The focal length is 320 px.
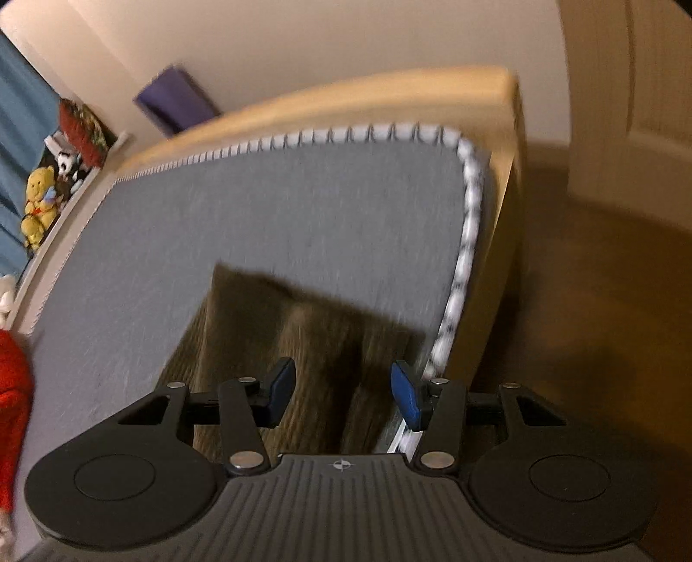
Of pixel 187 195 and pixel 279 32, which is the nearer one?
pixel 187 195

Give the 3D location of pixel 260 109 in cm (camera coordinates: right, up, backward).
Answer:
(-14.2, 30.9, -47.5)

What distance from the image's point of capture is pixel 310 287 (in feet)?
0.926

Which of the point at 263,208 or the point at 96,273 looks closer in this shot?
the point at 263,208

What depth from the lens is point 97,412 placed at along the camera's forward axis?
1.162 feet

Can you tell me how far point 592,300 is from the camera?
0.485 m

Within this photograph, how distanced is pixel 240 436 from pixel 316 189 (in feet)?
1.058

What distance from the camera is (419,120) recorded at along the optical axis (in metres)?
0.307

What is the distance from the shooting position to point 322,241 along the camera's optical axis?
0.305m

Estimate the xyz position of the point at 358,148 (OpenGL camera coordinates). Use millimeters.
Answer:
(16, 168, -356)

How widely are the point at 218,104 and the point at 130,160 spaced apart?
44.1cm

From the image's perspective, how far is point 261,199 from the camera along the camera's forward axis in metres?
0.398

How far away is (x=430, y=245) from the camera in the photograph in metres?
0.249

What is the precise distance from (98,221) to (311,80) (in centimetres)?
91.4

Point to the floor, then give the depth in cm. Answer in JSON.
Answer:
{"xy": [583, 302], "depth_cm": 49.2}

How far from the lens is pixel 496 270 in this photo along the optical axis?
27.5 centimetres

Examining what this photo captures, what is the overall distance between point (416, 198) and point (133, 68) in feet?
4.983

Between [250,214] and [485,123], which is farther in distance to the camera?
[250,214]
